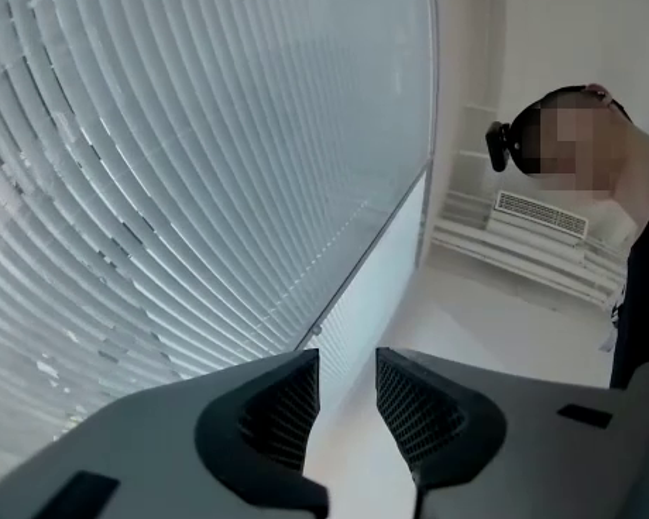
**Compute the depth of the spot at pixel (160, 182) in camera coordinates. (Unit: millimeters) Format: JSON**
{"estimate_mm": 179}

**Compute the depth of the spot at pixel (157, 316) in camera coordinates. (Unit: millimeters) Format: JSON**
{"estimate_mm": 226}

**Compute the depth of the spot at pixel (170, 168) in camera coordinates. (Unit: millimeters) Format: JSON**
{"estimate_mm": 180}

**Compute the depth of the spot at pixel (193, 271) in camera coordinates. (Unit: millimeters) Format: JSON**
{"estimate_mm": 244}

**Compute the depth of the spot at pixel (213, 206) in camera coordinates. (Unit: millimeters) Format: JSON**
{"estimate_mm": 232}

